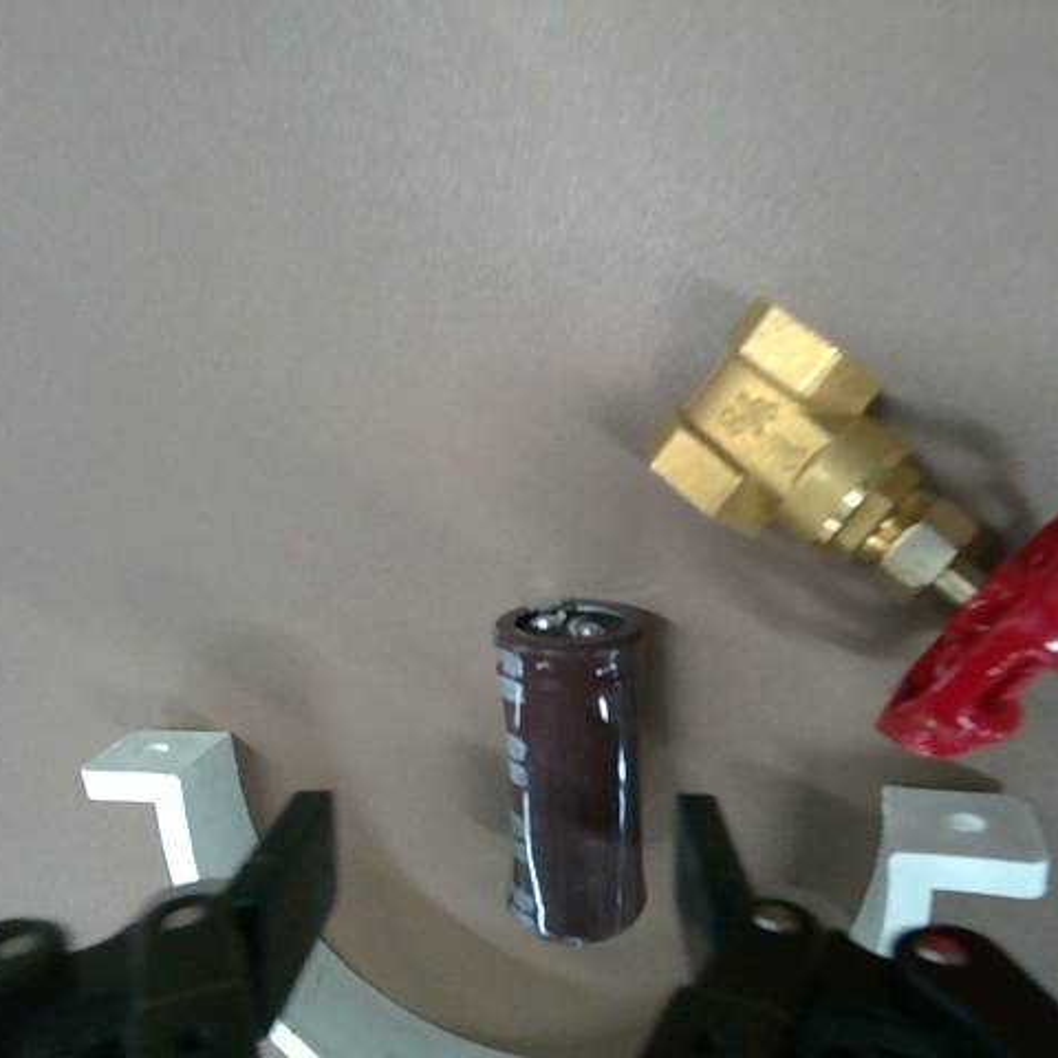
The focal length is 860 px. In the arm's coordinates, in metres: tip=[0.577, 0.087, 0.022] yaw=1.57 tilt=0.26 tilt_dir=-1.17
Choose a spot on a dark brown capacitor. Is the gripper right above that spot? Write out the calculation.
Dark brown capacitor: at (574, 770)
Spot straight below the gripper: (503, 858)
Error right in the image ≈ 0.015 m
Error up in the image ≈ 0.020 m
Image right, in the arm's axes = (cos(yaw), sin(yaw)) = (cos(1.57), sin(1.57)) = (0.001, 1.000)
Image up, in the arm's axes = (-sin(yaw), cos(yaw)) = (-1.000, 0.001)
Move = error right × image right + error up × image up = 0.015 × (0.001, 1.000) + 0.020 × (-1.000, 0.001) = (-0.020, 0.015) m
Goal = tip + move = (0.577, 0.087) + (-0.020, 0.015) = (0.557, 0.102) m
Length of the move = √((-0.020)² + 0.015²) = 0.025 m
Lined up (within 0.02 m)? 0.025 ≥ 0.02, so no
